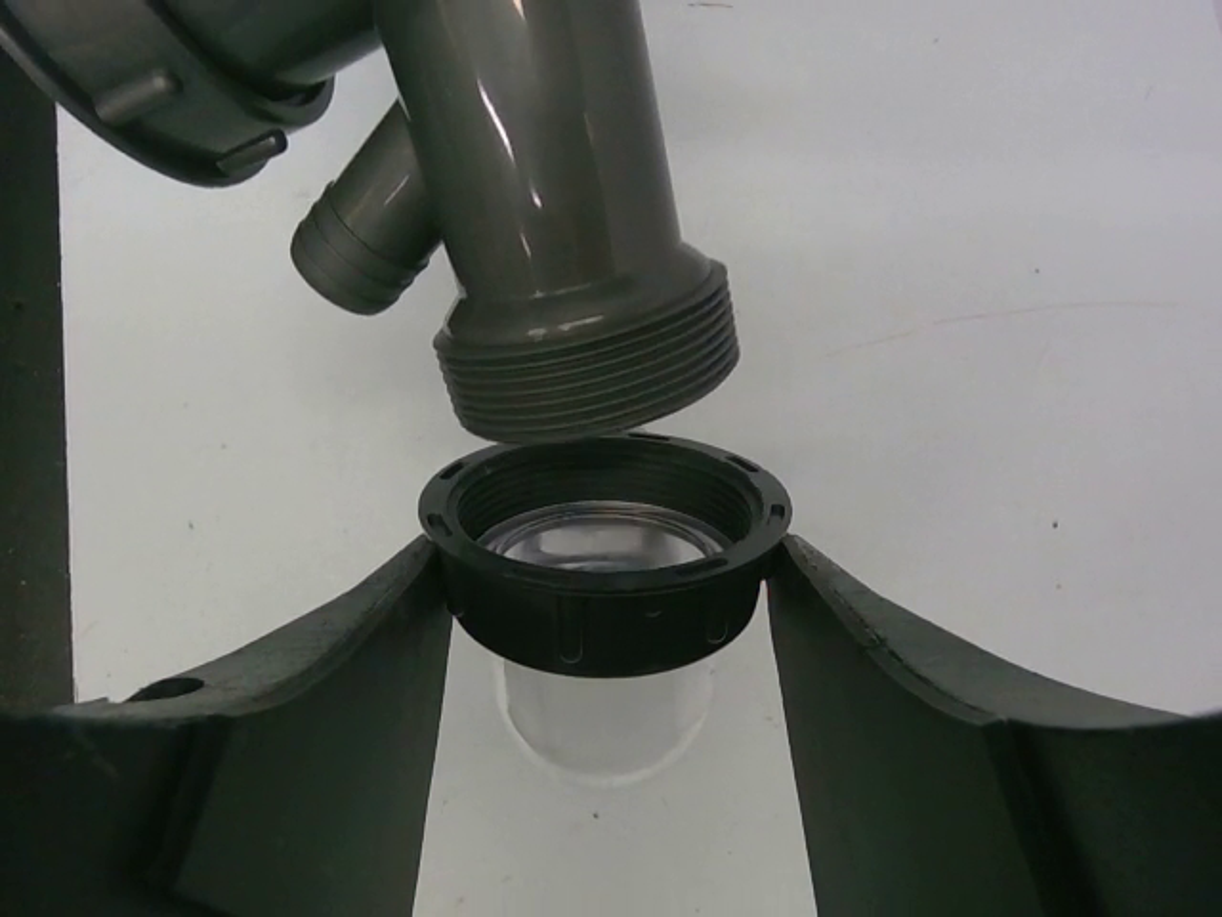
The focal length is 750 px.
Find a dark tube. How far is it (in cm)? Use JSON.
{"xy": [363, 243], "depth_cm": 13.2}
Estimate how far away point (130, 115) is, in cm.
11.7
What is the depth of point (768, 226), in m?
0.40
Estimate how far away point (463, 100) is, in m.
0.11
